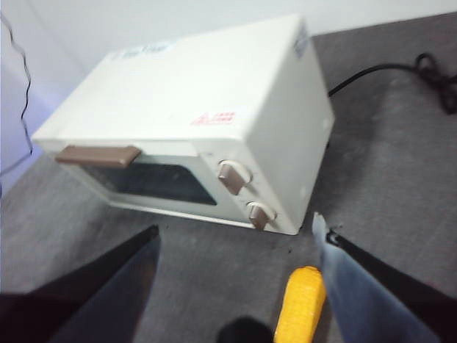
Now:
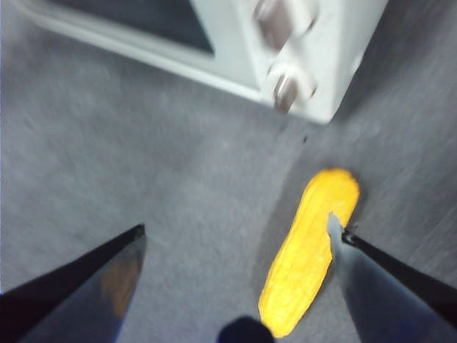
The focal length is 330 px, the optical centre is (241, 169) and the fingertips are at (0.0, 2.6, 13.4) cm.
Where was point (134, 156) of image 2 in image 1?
[174, 284]
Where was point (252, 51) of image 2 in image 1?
[233, 197]
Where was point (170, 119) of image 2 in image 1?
[197, 254]
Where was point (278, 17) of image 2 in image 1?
[233, 176]
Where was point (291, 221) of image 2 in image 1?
[280, 308]
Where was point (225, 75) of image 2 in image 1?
[227, 216]
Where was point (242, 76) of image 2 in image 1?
[236, 214]
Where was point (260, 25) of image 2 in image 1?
[222, 181]
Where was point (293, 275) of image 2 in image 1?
out of view
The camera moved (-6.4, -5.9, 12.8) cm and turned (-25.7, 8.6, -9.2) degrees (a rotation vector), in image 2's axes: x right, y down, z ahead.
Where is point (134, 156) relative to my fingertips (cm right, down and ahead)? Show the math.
Match in image 1: (174, 284)
Lens distortion: small
Corrected for the turn = (174, 284) rotated by (25.7, -8.6, 9.2) degrees = (118, 117)
Parallax in y = 117 - 156 = -39 px
Pixels from centre = 117 - 169 = -52 px
Depth = (focal length * move down - pixels from centre * move ahead) / parallax = (330 * (-5.9) - (-52) * 12.8) / (-39) = (-1947 - (-665.6)) / (-39) = -1281.4 / (-39) = 32.9 cm
Right of the camera = (x - centre x) * depth / focal length = (134 - 241) * 32.9 / 330 = -10.7 cm
Down from the camera = (y - centre y) * depth / focal length = (156 - 169) * 32.9 / 330 = -1.3 cm
From the fingertips = (right, down, depth) - fingertips = (-10.7, -1.3, 32.9) - (0.0, 2.6, 13.4) = (-10.7, -3.9, 19.5) cm
Between the fingers? no
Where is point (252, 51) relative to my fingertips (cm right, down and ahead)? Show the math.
Match in image 1: (233, 197)
Lens distortion: small
Corrected for the turn = (233, 197) rotated by (25.7, -8.6, 9.2) degrees = (188, 37)
Parallax in x = 188 - 252 = -64 px
Pixels from centre = 188 - 241 = -53 px
Depth = (focal length * move right - pixels from centre * move ahead) / parallax = (330 * (-6.4) - (-53) * 12.8) / (-64) = (-2112 - (-678.4)) / (-64) = -1433.6 / (-64) = 22.4 cm
Right of the camera = (x - centre x) * depth / focal length = (252 - 241) * 22.4 / 330 = 0.7 cm
Down from the camera = (y - centre y) * depth / focal length = (51 - 169) * 22.4 / 330 = -8.0 cm
From the fingertips = (right, down, depth) - fingertips = (0.7, -8.0, 22.4) - (0.0, 2.6, 13.4) = (0.7, -10.6, 9.0) cm
Between the fingers? no
